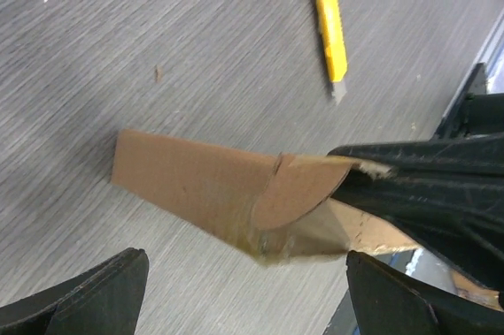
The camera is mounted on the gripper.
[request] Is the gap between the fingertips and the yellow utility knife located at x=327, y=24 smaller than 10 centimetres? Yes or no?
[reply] No
